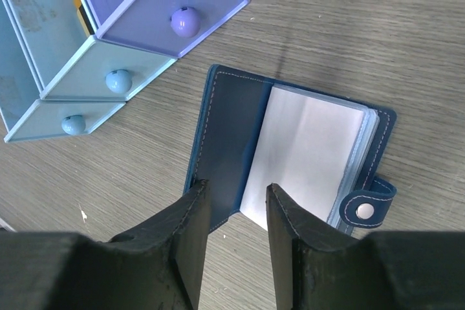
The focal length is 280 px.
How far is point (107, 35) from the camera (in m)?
0.166
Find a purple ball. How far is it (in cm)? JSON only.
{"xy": [185, 19], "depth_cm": 17.6}
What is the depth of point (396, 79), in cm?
16.3
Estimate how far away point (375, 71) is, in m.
0.167
